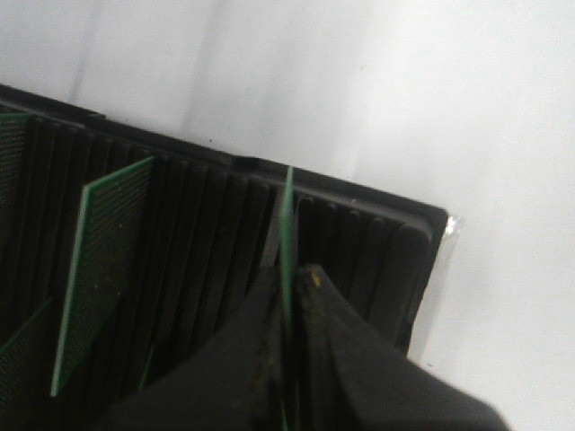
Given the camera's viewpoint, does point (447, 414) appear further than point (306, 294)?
No

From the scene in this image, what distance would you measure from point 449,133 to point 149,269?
0.143 meters

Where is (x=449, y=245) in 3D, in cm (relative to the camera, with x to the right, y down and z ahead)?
(7.0, 2.2, 19.3)

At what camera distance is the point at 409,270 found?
0.531ft

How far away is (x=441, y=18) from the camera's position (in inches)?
7.59

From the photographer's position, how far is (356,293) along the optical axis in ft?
0.553

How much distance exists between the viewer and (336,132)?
0.205m

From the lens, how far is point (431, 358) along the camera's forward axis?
0.639 ft

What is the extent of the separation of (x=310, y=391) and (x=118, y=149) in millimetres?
145

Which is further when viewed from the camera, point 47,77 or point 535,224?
point 47,77

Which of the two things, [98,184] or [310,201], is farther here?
[310,201]

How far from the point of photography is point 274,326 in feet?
0.306

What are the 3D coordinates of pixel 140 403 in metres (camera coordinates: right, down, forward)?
(-0.019, 0.027, 0.057)

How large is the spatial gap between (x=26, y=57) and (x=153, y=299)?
15.9cm

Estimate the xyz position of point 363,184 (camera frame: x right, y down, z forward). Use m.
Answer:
(0.034, -0.005, 0.202)

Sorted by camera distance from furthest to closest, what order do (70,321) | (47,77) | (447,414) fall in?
1. (47,77)
2. (70,321)
3. (447,414)

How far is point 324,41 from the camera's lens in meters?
0.206

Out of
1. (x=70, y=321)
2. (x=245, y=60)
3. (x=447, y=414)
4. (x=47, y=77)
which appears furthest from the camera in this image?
(x=47, y=77)

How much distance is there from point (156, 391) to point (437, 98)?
171mm

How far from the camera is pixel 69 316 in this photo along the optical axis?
0.415 ft

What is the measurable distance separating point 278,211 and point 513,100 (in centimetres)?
10.9

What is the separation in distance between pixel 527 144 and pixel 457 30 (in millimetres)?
57

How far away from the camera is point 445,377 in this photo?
19.4cm
